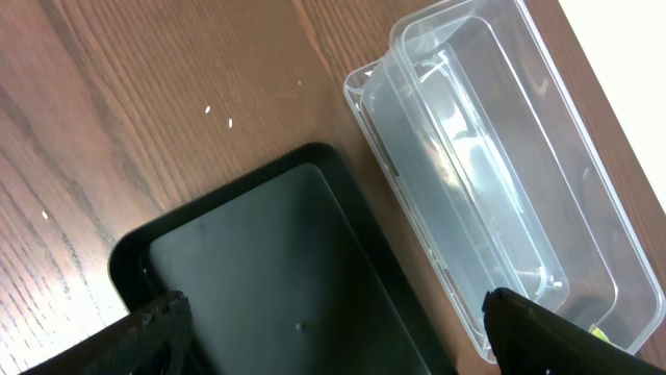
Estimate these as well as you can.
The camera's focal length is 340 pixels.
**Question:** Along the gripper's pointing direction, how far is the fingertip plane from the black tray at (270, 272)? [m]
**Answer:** 0.16m

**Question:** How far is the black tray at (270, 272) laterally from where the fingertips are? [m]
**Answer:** left: 0.06m

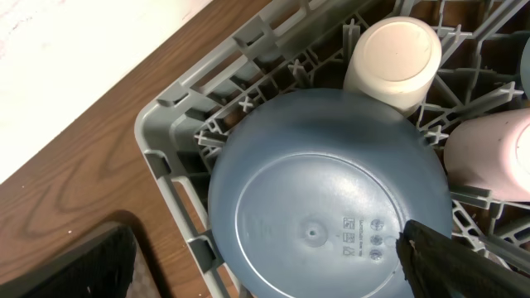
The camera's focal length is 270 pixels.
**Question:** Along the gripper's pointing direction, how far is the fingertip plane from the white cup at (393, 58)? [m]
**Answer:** 0.12m

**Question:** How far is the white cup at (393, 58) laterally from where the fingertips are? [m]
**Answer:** right: 0.09m

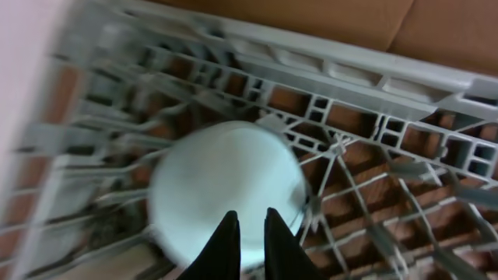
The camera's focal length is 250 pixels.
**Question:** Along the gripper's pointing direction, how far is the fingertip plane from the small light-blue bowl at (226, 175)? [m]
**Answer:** 0.08m

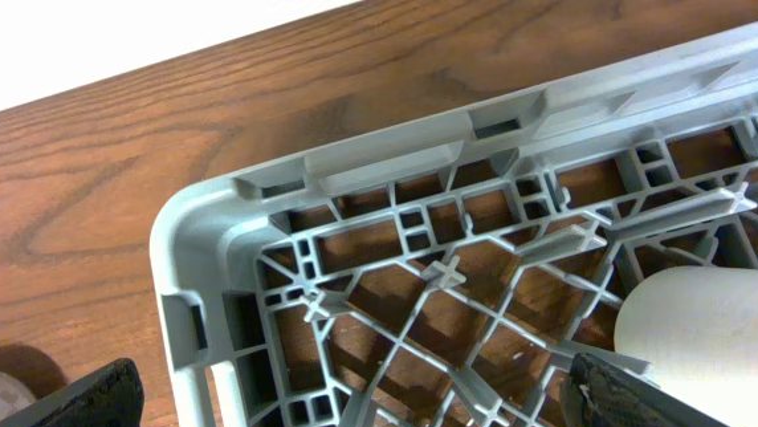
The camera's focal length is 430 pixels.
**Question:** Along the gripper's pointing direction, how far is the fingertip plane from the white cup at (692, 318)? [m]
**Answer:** 0.07m

